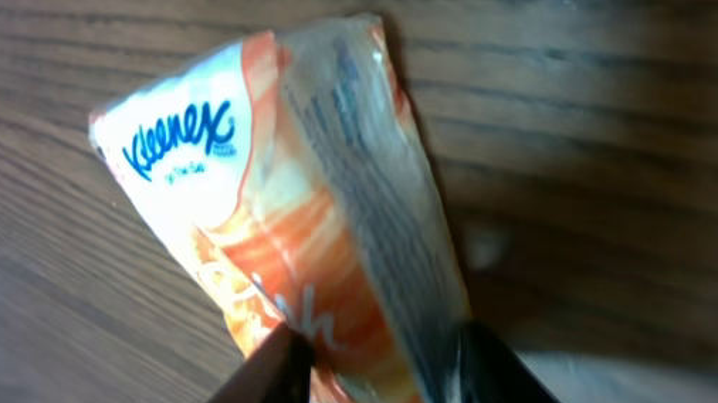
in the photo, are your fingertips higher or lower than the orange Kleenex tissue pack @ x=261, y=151 Lower.
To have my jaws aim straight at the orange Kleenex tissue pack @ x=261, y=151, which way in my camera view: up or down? Up.
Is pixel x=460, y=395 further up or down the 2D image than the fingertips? Down.
